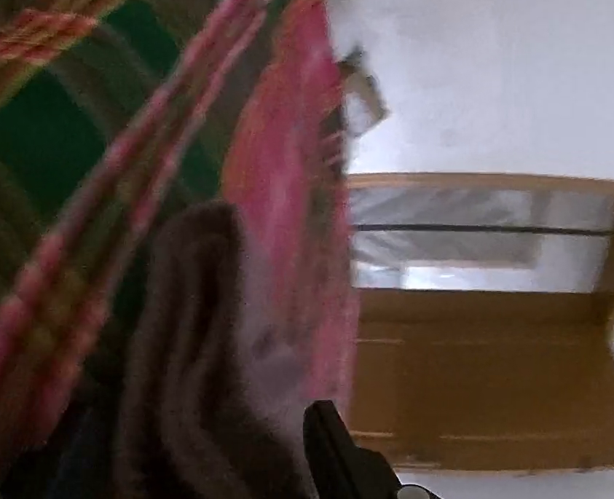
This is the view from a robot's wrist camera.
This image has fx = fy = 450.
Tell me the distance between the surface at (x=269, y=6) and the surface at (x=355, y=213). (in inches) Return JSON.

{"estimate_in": 72.1}

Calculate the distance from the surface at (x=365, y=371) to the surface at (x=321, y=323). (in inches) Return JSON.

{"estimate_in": 58.8}

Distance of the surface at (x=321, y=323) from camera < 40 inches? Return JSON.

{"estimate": true}

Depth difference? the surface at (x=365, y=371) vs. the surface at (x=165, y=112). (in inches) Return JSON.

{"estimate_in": 68.9}

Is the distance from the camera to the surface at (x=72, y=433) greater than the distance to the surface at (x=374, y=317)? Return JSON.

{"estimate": false}

